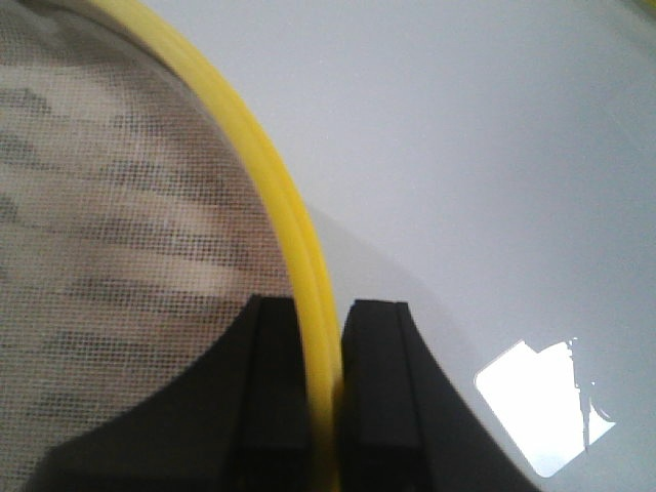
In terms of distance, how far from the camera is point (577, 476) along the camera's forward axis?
21.5 cm

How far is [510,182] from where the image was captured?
24.0 cm

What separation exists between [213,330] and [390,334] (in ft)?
0.239

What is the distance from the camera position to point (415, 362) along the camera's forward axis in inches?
3.66

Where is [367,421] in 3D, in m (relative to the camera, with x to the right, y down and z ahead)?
(0.006, 0.030, 0.076)

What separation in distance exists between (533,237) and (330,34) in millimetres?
140

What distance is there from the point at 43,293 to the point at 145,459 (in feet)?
0.390

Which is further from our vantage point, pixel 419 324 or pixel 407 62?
pixel 407 62

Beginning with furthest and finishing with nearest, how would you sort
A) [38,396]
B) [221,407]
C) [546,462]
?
1. [546,462]
2. [38,396]
3. [221,407]

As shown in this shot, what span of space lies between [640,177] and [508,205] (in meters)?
0.065

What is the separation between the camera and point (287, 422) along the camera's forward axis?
77 millimetres

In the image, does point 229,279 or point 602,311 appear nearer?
point 229,279

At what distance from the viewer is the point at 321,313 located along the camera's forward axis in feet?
0.311

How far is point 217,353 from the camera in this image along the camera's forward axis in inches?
3.54

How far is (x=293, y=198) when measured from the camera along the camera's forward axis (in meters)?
0.100

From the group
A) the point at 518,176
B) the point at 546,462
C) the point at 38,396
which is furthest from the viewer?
the point at 518,176

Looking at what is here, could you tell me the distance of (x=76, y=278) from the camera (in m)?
0.162

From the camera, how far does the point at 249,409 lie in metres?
0.079

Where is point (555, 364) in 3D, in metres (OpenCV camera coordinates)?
(0.100, 0.062, 0.224)

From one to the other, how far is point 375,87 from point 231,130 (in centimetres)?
16.0

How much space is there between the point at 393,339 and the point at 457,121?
0.559 ft

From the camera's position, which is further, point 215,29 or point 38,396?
point 215,29

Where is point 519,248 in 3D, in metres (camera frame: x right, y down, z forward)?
(0.088, 0.012, 0.234)
